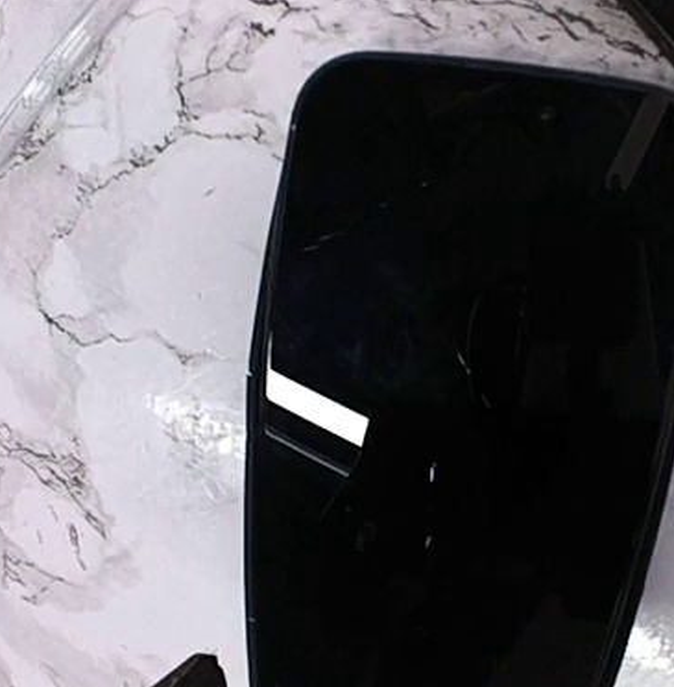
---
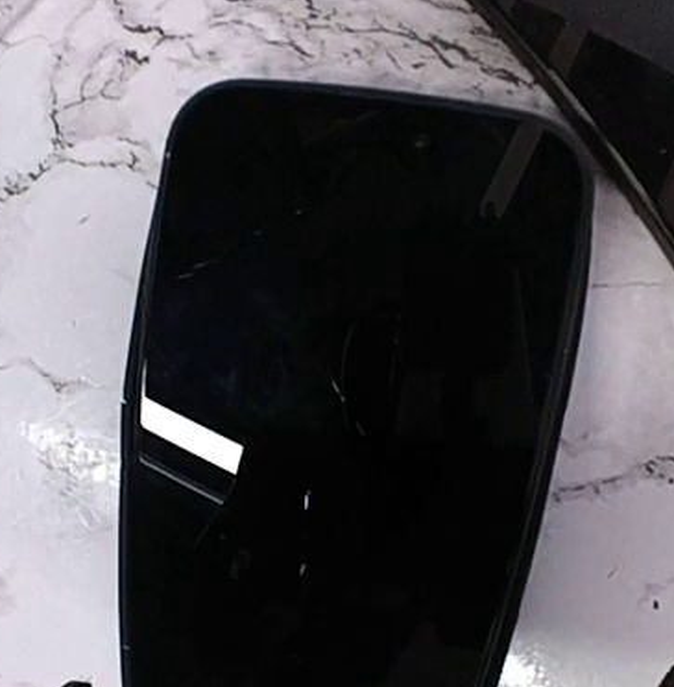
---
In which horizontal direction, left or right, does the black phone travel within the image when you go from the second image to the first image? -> Right.
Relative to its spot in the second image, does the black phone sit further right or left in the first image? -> Right.
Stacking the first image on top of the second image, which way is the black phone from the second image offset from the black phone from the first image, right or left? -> Left.
